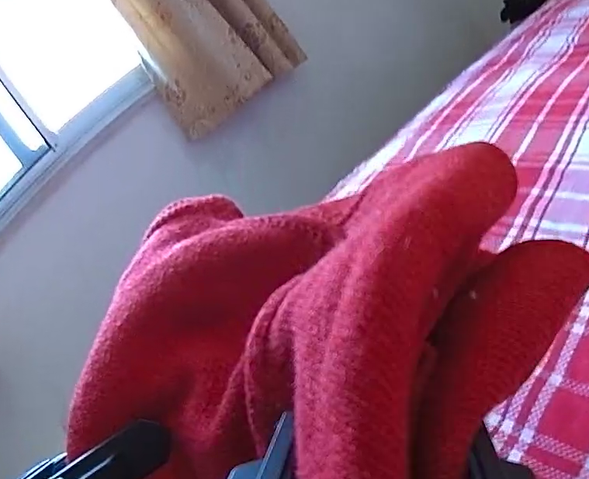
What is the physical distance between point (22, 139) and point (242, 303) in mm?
1325

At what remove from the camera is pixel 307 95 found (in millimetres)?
1487

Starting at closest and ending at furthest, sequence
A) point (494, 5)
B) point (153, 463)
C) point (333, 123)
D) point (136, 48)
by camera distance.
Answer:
1. point (153, 463)
2. point (136, 48)
3. point (333, 123)
4. point (494, 5)

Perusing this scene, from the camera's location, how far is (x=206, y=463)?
146mm

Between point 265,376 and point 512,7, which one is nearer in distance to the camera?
point 265,376

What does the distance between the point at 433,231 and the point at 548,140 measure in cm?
38.1

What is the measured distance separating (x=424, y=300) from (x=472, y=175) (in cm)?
4.6

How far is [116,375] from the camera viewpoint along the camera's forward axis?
0.563 ft

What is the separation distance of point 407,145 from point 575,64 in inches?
10.24

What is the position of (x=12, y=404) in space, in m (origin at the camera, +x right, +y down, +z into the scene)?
(-0.839, 0.431, 1.150)

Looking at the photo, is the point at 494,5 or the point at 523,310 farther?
the point at 494,5

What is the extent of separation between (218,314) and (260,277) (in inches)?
0.84

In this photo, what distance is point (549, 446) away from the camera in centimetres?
19.2

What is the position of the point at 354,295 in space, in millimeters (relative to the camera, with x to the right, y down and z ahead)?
(13, 12, 99)

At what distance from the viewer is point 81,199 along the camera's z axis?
1.24m

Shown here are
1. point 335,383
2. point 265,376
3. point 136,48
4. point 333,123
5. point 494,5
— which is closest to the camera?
point 335,383

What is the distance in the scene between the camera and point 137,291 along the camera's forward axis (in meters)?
0.18

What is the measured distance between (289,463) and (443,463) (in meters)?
0.03

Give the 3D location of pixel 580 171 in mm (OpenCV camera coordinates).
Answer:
(235, -64, 347)

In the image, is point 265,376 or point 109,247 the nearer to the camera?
point 265,376

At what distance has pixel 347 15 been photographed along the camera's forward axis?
1.52 m

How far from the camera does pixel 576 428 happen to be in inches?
7.49

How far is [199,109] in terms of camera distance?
1.28m
